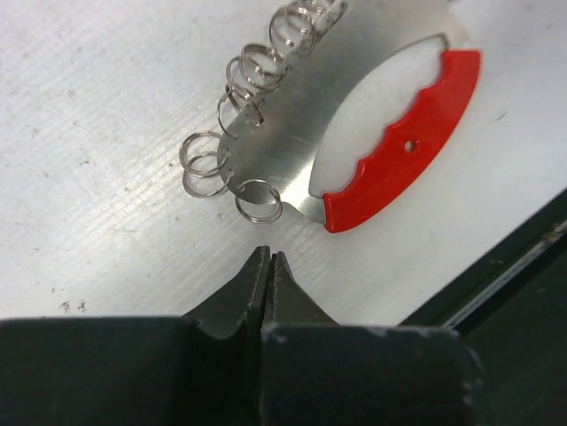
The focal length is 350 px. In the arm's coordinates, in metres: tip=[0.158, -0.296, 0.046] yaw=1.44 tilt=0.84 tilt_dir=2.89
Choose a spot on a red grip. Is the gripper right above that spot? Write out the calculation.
Red grip: at (412, 141)
Spot straight below the gripper: (265, 247)
Offset right in the picture ≈ 0.074 m
Offset up in the picture ≈ 0.055 m
Picture right, in the arm's axes = (cos(yaw), sin(yaw)) = (cos(1.44), sin(1.44)) = (0.130, 0.991)
Picture up, in the arm's axes = (-sin(yaw), cos(yaw)) = (-0.991, 0.130)
Move = offset right × picture right + offset up × picture up = 0.074 × (0.130, 0.991) + 0.055 × (-0.991, 0.130) = (-0.045, 0.080) m
Target = tip + move = (0.158, -0.296) + (-0.045, 0.080) = (0.113, -0.216) m
Length of the move = √((-0.045)² + 0.080²) = 0.092 m
Lined up (within 0.02 m)? 0.092 ≥ 0.02, so no
